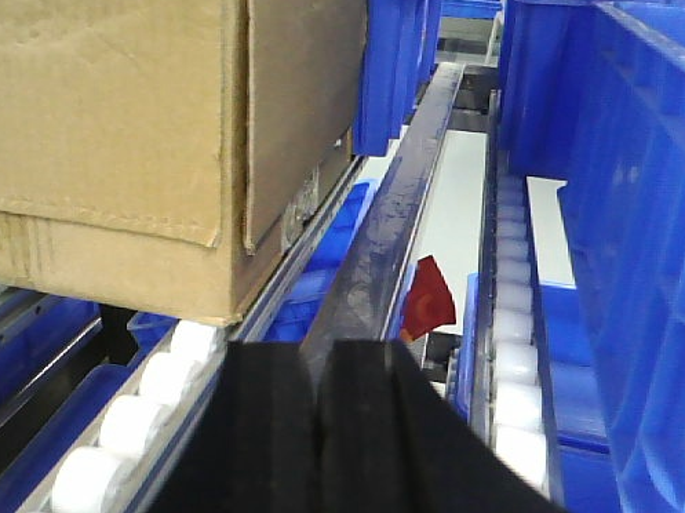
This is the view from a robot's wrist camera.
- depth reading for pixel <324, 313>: 374 millimetres
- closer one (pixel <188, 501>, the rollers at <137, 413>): Pixel <188, 501>
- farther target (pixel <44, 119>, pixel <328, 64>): Pixel <328, 64>
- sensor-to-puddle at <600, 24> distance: Not found
